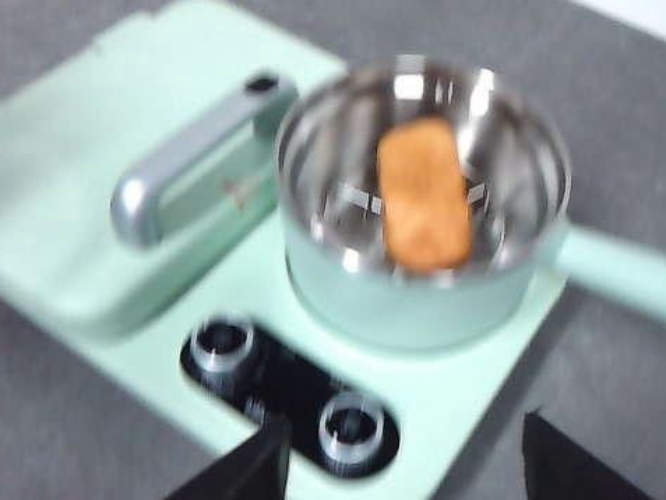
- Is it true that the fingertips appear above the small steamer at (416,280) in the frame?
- No.
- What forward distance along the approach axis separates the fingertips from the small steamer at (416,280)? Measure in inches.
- Around 6.6 inches to go.
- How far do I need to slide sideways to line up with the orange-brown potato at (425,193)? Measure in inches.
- For the orange-brown potato at (425,193): 0.4 inches to the right.
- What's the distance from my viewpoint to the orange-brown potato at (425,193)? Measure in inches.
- 12.8 inches or so.
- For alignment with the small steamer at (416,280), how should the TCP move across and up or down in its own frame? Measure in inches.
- In the gripper's frame, pointing the fingers straight at the small steamer at (416,280) calls for a shift of 0.2 inches to the right and 1.2 inches down.
